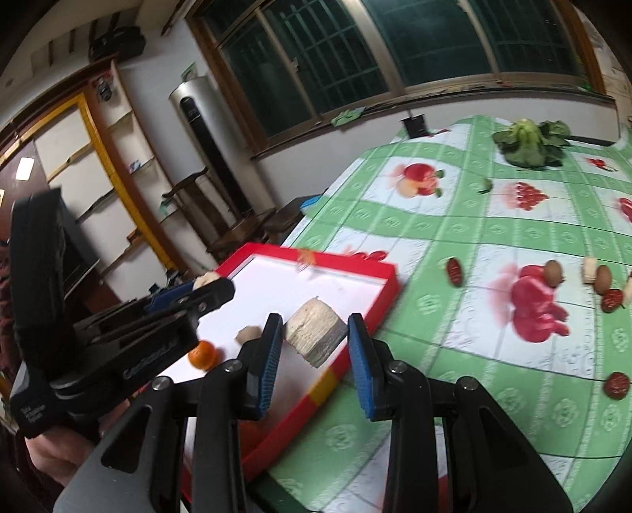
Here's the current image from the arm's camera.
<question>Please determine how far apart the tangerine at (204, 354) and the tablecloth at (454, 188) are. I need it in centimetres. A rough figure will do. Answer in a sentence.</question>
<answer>Between the tangerine at (204, 354) and the tablecloth at (454, 188), the distance is 41 cm.</answer>
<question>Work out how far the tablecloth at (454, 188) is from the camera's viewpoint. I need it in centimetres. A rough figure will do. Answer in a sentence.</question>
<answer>In camera coordinates, the tablecloth at (454, 188) has a depth of 33 cm.</answer>
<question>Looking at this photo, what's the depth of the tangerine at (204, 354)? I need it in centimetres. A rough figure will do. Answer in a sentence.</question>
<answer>The tangerine at (204, 354) has a depth from the camera of 21 cm.</answer>
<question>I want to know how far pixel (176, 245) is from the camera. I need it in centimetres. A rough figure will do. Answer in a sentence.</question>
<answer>Pixel (176, 245) has a depth from the camera of 181 cm.</answer>
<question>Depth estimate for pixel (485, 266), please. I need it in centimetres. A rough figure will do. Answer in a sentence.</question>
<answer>Pixel (485, 266) appears at a camera distance of 19 cm.</answer>
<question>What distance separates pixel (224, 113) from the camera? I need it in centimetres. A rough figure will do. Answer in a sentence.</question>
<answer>The range from the camera to pixel (224, 113) is 165 cm.</answer>
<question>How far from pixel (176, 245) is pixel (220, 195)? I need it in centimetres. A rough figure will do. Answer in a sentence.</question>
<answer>The real-world distance between pixel (220, 195) and pixel (176, 245) is approximately 57 cm.</answer>
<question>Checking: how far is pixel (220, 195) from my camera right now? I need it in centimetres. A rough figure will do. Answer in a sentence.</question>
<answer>The z-distance from the camera to pixel (220, 195) is 173 cm.</answer>
